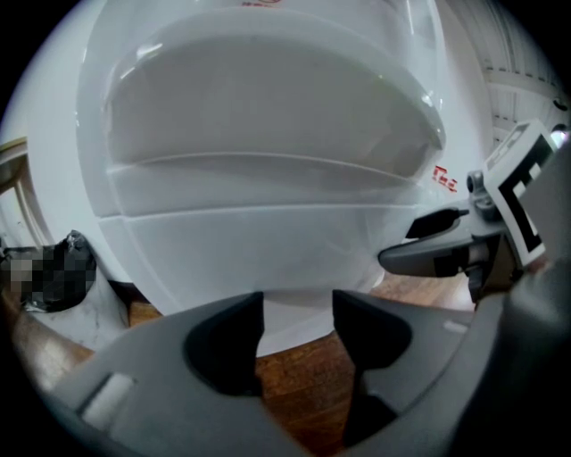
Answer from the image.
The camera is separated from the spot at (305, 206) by 7.7 cm.
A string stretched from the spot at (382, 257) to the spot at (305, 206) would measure 10.6 cm.
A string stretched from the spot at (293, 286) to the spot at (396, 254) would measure 9.8 cm.
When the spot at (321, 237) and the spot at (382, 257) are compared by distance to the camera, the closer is the spot at (321, 237).
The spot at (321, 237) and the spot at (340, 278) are 5.0 cm apart.
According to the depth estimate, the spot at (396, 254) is 10.3 cm from the camera.
